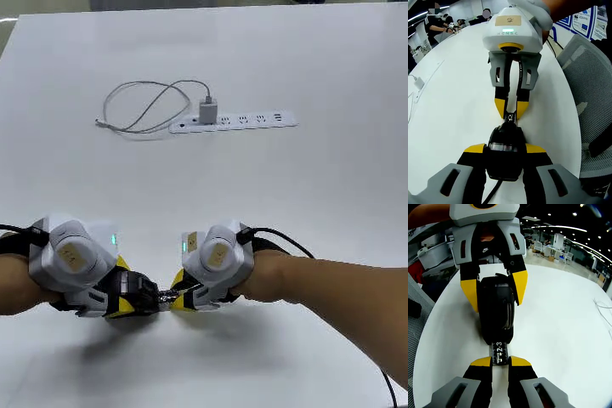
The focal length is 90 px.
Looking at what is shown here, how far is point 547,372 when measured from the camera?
0.337 ft

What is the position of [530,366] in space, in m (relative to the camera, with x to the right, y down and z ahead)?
(0.023, 0.061, 0.076)

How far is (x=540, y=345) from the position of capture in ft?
0.455

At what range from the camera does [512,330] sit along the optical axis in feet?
0.406

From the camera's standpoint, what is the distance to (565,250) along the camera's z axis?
127.77 inches

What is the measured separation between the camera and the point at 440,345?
0.118m

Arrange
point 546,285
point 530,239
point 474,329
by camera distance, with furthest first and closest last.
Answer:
1. point 530,239
2. point 546,285
3. point 474,329

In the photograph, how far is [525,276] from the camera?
11.7 cm

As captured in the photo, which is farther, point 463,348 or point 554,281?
point 554,281

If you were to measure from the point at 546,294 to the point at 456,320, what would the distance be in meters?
0.246

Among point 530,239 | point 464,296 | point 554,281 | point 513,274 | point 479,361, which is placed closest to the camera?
point 479,361

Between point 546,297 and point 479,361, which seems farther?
point 546,297

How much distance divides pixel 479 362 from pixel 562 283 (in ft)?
1.278

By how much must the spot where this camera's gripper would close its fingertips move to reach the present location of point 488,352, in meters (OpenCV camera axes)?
(-0.025, 0.003, 0.004)

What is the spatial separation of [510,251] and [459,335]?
160 millimetres

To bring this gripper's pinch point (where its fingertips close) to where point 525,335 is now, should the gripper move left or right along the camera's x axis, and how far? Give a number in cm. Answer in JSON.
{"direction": "right", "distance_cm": 3.6}

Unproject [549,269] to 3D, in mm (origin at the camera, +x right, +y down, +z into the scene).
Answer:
(220, -204, 436)

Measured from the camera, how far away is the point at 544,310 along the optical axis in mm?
200

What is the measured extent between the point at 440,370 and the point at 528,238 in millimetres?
5071

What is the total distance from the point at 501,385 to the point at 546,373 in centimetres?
7.0

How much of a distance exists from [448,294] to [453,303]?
2.30 inches

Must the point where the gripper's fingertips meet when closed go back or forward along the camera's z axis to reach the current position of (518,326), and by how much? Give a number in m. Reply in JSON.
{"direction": "forward", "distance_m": 0.042}

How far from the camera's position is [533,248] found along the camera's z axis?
11.537ft

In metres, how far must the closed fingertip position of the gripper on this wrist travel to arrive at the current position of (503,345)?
0.013

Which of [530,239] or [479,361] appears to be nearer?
[479,361]

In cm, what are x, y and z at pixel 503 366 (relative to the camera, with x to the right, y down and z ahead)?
(-0.8, 8.6, 10.8)

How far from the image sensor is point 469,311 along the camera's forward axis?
186mm
